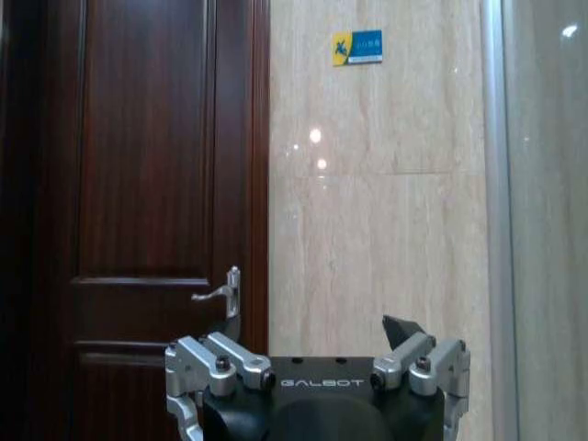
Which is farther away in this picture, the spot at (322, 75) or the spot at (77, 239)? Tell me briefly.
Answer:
The more distant is the spot at (77, 239).
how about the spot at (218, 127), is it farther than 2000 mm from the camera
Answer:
Nope
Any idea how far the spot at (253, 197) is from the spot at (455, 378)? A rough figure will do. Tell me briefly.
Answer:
~617 mm
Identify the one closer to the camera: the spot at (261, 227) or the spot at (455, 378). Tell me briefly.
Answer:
The spot at (455, 378), I think.
